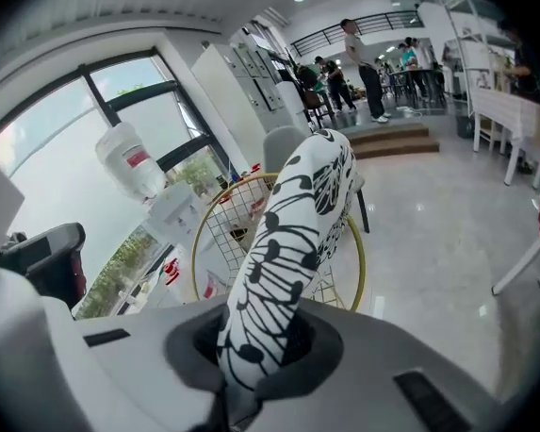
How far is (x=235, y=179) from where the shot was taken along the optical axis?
5.434ft

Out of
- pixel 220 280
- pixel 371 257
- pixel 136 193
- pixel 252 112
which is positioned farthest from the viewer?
pixel 252 112

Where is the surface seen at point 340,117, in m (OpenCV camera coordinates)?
(1.566, -2.157, 2.632)

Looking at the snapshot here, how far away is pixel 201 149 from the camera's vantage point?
1.583 meters

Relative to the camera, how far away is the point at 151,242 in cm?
111.5

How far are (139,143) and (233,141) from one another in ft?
3.649

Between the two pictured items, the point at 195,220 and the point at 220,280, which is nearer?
the point at 195,220

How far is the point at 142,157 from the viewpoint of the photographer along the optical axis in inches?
23.29

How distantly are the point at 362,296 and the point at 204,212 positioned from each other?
1062mm

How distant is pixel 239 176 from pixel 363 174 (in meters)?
1.514

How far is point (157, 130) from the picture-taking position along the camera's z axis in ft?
3.722

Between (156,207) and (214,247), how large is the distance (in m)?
0.447

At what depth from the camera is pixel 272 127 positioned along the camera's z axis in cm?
144.0

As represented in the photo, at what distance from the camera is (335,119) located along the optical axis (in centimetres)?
269.4

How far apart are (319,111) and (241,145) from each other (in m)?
2.599

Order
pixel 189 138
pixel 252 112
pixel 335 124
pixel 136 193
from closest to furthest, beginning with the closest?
pixel 136 193
pixel 252 112
pixel 189 138
pixel 335 124

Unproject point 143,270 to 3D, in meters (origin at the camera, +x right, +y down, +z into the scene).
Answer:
(-1.202, 0.513, 1.016)

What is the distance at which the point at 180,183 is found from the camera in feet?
2.473

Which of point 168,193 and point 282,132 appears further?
point 282,132

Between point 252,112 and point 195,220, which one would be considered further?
point 252,112

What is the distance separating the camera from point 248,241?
1.155 metres

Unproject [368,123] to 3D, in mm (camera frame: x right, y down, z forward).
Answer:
(1571, -1465, 1797)

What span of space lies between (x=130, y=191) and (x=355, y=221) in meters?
1.519
